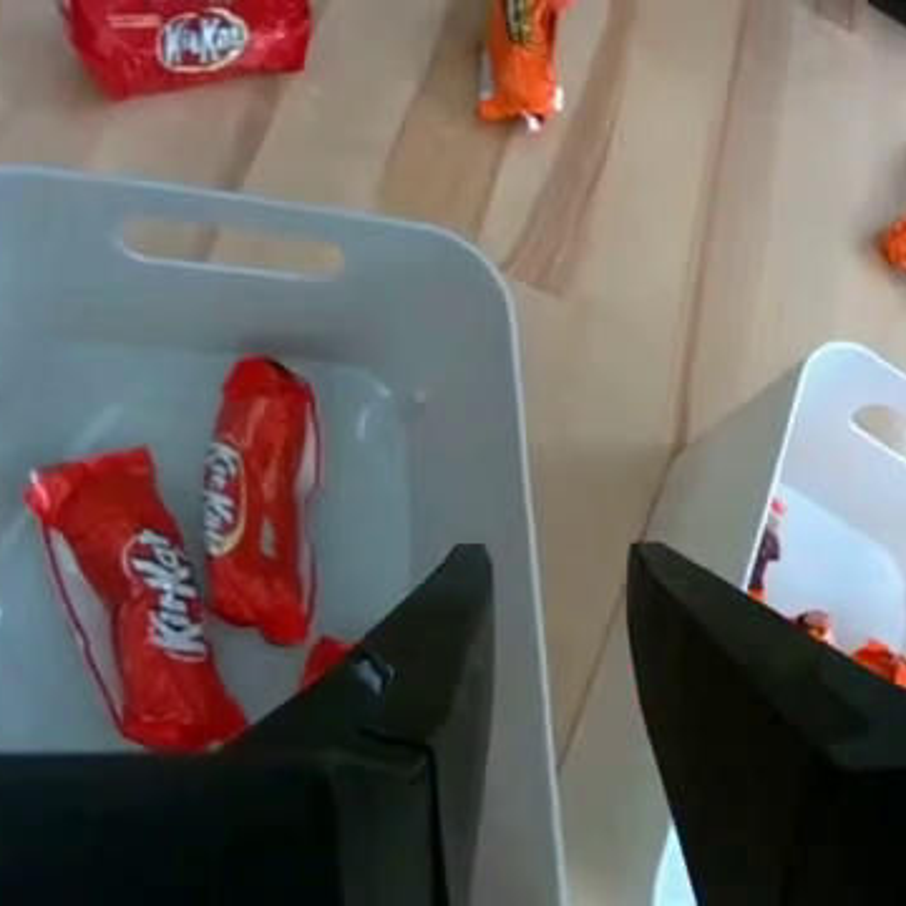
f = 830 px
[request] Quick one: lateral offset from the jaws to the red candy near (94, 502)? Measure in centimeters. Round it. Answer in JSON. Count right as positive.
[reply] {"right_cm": -12}
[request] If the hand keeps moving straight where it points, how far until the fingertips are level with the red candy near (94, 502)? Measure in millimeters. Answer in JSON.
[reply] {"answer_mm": 105}
